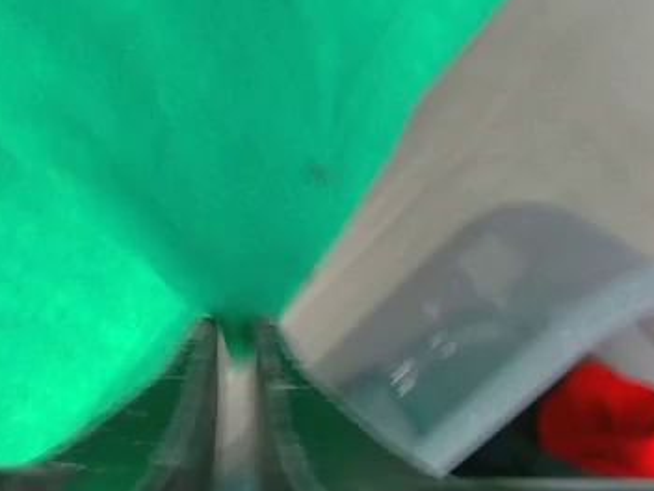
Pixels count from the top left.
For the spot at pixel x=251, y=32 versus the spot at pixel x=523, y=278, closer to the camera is the spot at pixel x=251, y=32.
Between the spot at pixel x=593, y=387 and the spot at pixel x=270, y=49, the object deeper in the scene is the spot at pixel x=593, y=387.
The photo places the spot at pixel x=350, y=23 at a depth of 19.5 cm.
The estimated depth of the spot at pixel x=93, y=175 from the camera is 19.5 cm.
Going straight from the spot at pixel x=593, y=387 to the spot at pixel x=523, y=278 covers 4.5 cm.
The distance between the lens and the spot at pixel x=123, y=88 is 18.7 cm.
